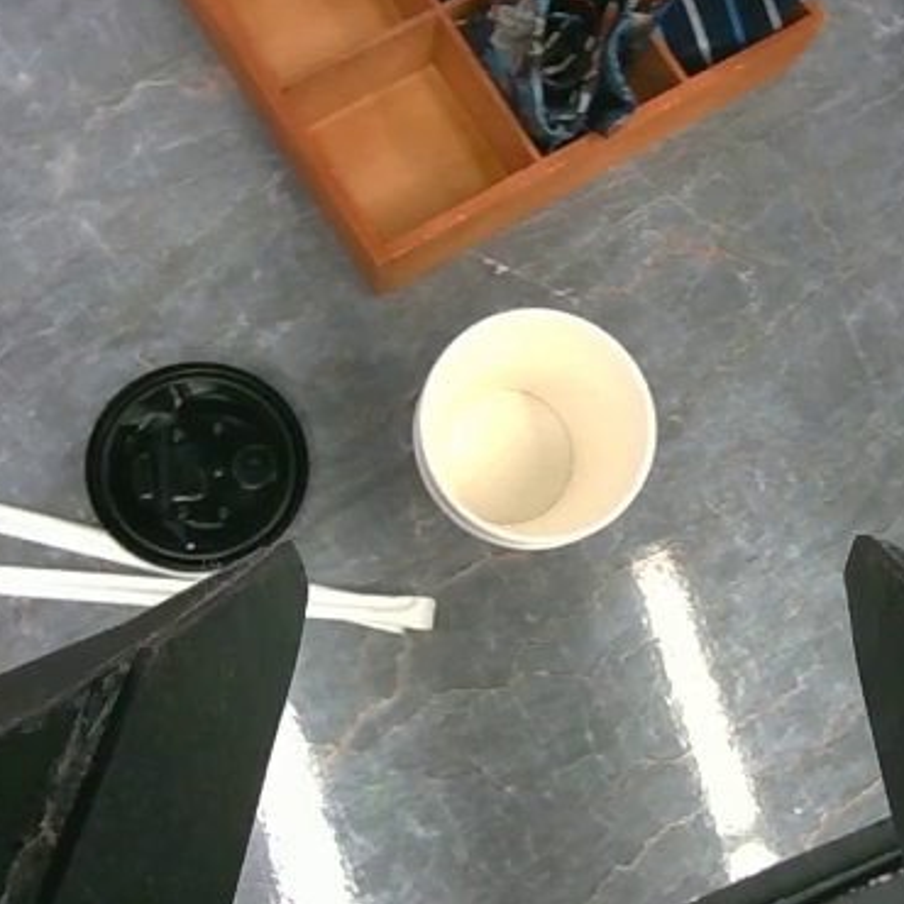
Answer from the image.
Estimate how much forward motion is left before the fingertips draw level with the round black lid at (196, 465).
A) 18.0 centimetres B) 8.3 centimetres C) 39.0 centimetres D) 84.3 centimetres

A)

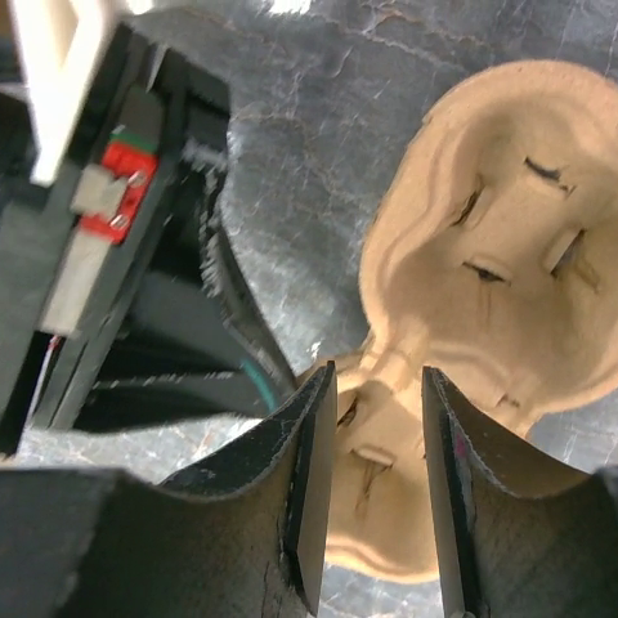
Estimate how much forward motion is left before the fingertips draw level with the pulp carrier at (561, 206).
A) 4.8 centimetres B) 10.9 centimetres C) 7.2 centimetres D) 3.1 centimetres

C)

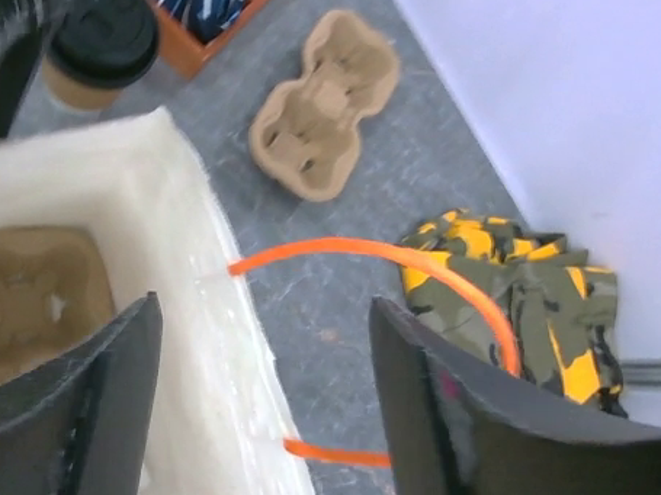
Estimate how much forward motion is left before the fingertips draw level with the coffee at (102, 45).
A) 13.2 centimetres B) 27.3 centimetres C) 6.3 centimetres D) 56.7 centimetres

B)

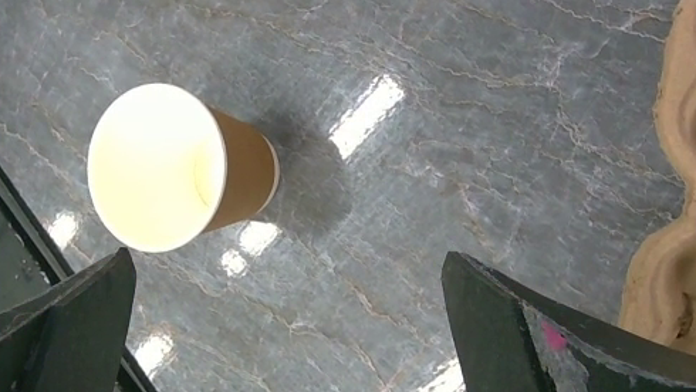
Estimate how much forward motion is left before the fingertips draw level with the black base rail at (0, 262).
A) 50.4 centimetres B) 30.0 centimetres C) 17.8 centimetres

C)

